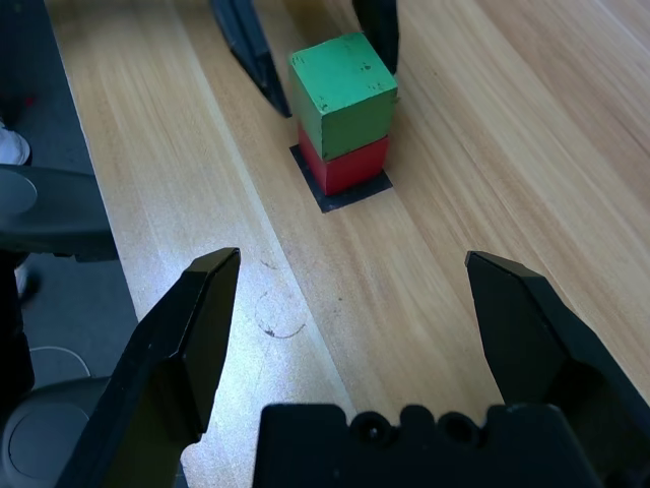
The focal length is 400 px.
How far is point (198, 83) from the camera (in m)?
0.290
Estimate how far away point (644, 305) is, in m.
0.226
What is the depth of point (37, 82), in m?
1.171
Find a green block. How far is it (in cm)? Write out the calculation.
Pixel: (343, 88)
Endpoints: (322, 43), (364, 145)
Size in the image = √((364 - 322)² + (145 - 43)²) = 110 px
True size ≈ 5.6 cm
Depth = focal length × true size / size in the image = 400 × 5.6 / 110 = 20.4 cm
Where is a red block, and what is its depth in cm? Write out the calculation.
Pixel: (343, 172)
Endpoints: (305, 158), (381, 169)
Size in the image = √((381 - 305)² + (169 - 158)²) = 77 px
True size ≈ 4.9 cm
Depth = focal length × true size / size in the image = 400 × 4.9 / 77 = 25.5 cm
